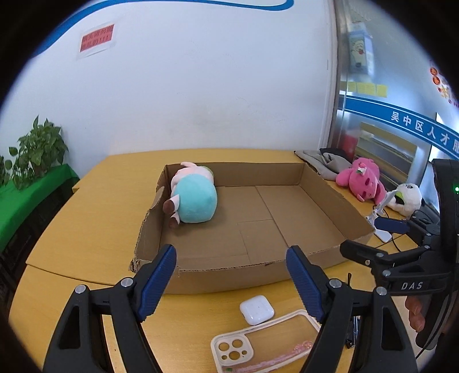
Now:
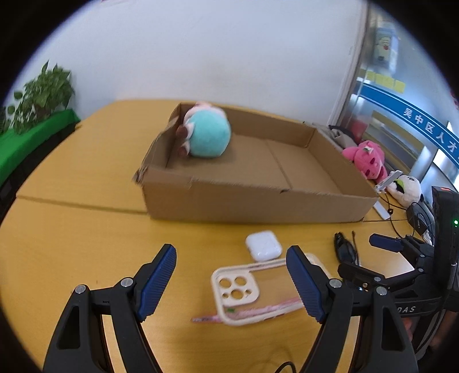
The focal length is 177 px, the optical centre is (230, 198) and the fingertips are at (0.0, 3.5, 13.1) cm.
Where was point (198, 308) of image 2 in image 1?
[200, 369]
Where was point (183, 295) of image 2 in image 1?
[186, 361]
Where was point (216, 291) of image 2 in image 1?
[215, 354]
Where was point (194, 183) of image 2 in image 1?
[182, 273]
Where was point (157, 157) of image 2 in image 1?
[149, 237]
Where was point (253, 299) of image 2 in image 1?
[249, 358]
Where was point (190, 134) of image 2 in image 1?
[177, 207]
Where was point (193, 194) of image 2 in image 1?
[184, 279]
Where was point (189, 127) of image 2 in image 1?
[175, 201]
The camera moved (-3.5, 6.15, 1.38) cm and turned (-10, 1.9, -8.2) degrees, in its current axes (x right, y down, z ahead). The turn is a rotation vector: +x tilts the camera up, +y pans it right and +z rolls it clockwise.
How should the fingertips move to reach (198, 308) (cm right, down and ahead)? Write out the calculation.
Same point in image 1: (200, 369)
Lens distortion: too large to triangulate
Estimated depth: about 16.2 cm
Right of the camera: about -3.4 cm
Down from the camera: about 11.7 cm
From the fingertips = (right, down, depth) - fingertips = (-3.4, 11.7, 16.2) - (0.0, 3.5, 13.1) = (-3.4, 8.2, 3.1) cm
Between the fingers? no
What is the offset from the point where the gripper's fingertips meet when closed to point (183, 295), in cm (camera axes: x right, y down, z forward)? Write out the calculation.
Same point in image 1: (186, 361)
Lens distortion: too large to triangulate
Estimated depth: about 16.9 cm
Right of the camera: about -5.2 cm
Down from the camera: about 10.7 cm
From the fingertips = (right, down, depth) - fingertips = (-5.2, 10.7, 16.9) - (0.0, 3.5, 13.1) = (-5.2, 7.2, 3.8) cm
Between the fingers? no
